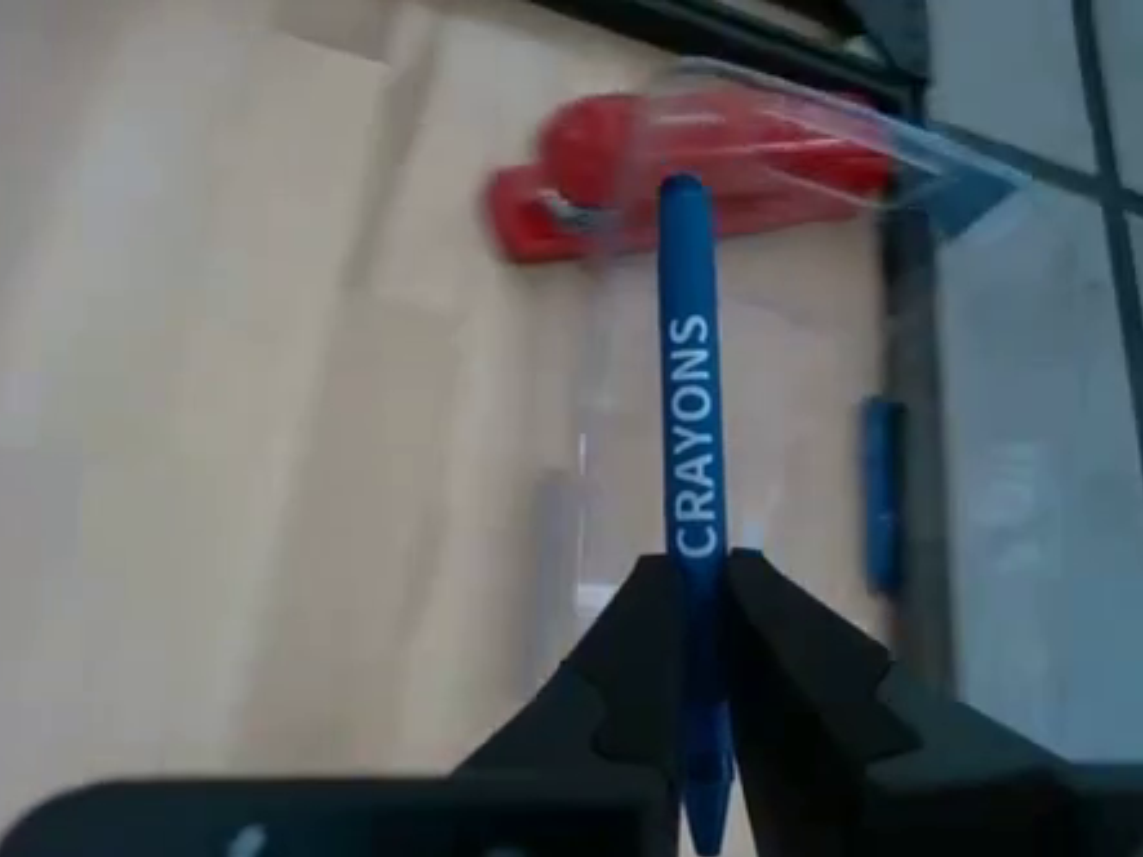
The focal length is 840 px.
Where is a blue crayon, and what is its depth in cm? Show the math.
Position in the image: (687, 388)
Edges: (685, 173), (706, 855)
Apparent size = √((706 − 685)² + (855 − 173)²) = 682 px
Actual size ≈ 8.8 cm
Depth = focal length × actual size / apparent size = 840 × 8.8 / 682 = 10.8 cm
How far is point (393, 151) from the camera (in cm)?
33.7
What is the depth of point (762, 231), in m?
0.39
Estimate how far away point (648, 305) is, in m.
0.36
